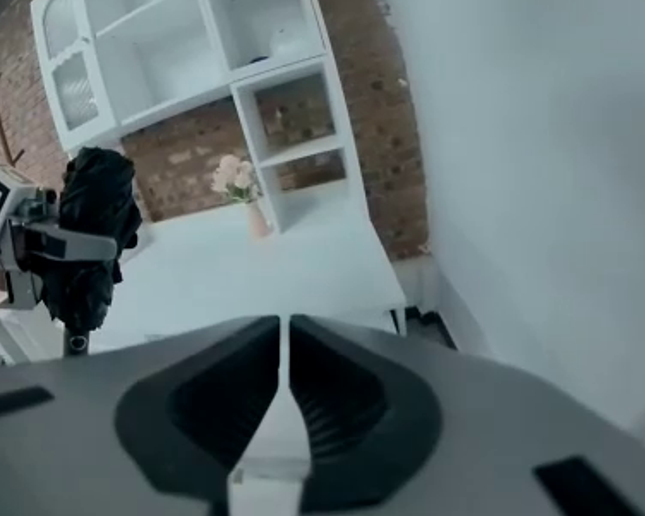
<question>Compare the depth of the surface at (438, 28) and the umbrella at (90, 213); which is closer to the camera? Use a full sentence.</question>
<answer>In this photo, of the surface at (438, 28) and the umbrella at (90, 213), the one closer to the camera is the umbrella at (90, 213).</answer>
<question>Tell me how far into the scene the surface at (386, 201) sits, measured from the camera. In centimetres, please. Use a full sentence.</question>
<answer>Seen from the camera, the surface at (386, 201) lies at a depth of 111.7 cm.</answer>
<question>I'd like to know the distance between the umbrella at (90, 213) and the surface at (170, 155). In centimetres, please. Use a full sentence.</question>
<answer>The segment joining the umbrella at (90, 213) and the surface at (170, 155) has a length of 93.7 cm.</answer>
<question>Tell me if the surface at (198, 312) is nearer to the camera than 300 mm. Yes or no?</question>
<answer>no</answer>
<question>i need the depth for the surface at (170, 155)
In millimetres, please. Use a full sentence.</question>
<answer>Looking through the camera, the surface at (170, 155) is about 942 mm away.</answer>
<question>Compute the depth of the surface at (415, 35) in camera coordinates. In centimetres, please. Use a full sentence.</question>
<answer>The camera is separated from the surface at (415, 35) by 63.7 cm.</answer>
